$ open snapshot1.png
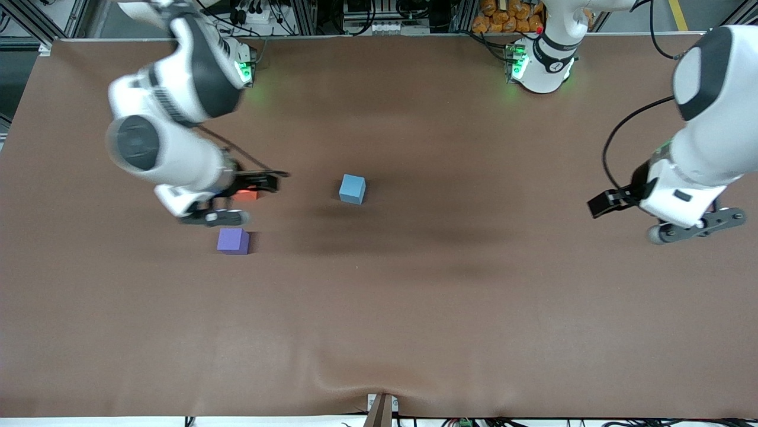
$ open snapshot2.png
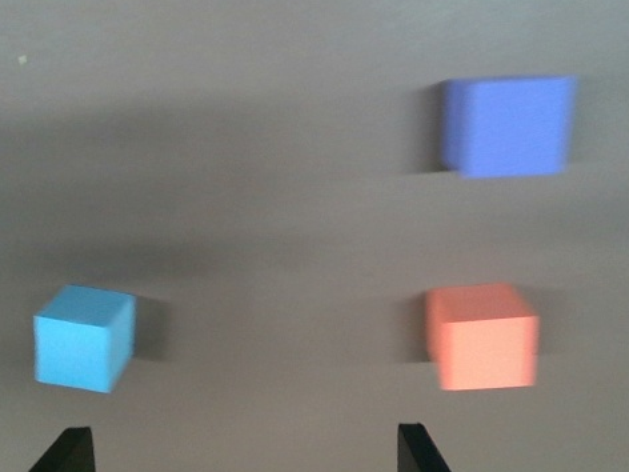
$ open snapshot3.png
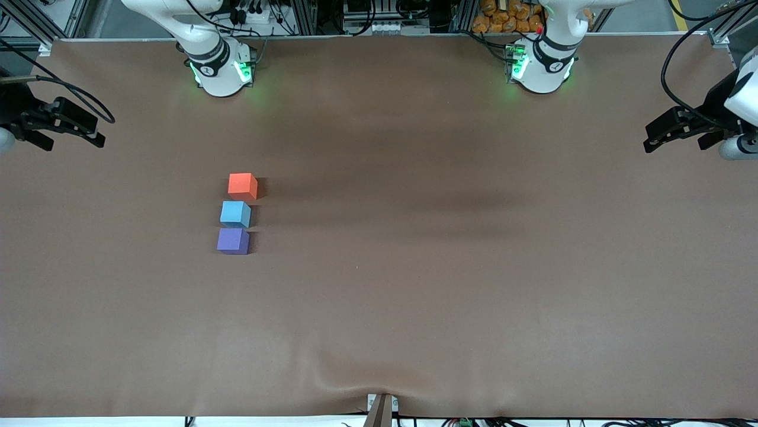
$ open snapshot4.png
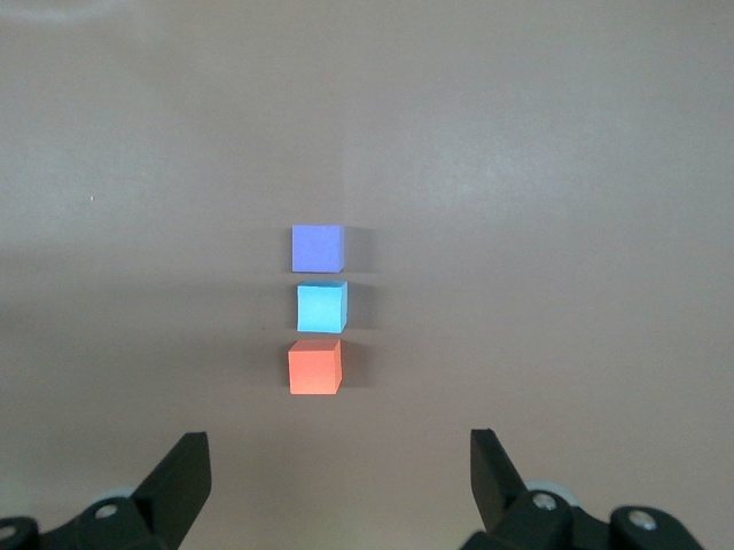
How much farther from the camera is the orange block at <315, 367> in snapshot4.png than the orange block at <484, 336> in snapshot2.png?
208 millimeters
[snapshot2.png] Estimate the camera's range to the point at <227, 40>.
371 millimeters
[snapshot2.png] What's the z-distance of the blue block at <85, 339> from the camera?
386 millimeters
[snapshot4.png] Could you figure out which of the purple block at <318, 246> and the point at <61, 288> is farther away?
The point at <61, 288>
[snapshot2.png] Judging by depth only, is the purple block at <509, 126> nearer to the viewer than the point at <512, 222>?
Yes
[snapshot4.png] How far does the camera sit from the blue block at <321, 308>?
586 millimeters
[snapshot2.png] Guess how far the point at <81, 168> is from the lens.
403 millimeters
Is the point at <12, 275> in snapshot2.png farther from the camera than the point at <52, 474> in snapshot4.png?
No
